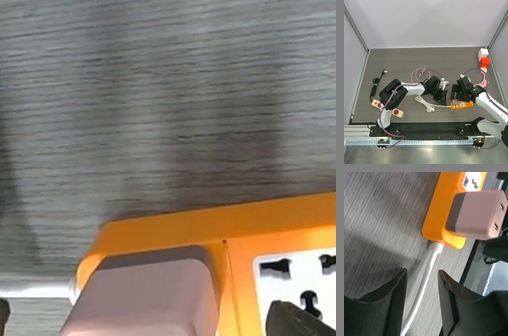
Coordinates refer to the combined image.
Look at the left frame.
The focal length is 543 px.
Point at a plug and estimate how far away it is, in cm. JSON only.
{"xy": [140, 321], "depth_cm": 14.7}
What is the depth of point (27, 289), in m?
0.228
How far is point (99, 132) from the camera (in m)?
0.206
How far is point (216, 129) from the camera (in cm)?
19.6
